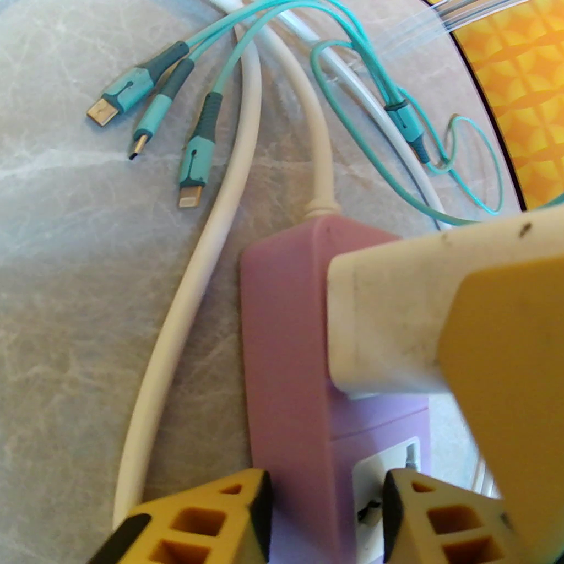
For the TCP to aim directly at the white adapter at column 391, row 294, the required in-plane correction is 0.8 inches right and 2.0 inches up.
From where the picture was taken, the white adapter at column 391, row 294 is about 2.7 inches away.
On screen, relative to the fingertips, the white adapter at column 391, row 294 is higher.
